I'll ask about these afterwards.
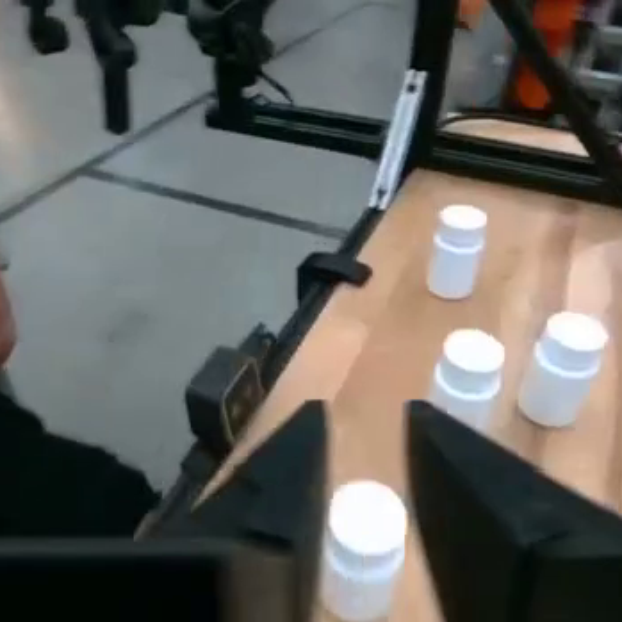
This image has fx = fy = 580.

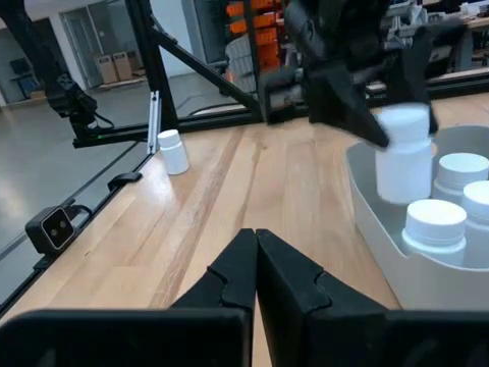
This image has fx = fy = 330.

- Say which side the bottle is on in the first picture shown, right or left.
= right
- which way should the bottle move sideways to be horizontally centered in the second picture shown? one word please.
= left
